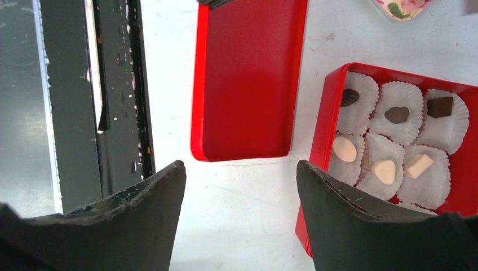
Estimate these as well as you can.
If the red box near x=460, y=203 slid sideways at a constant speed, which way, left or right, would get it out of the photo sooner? Right
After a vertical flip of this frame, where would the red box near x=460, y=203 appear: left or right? Right
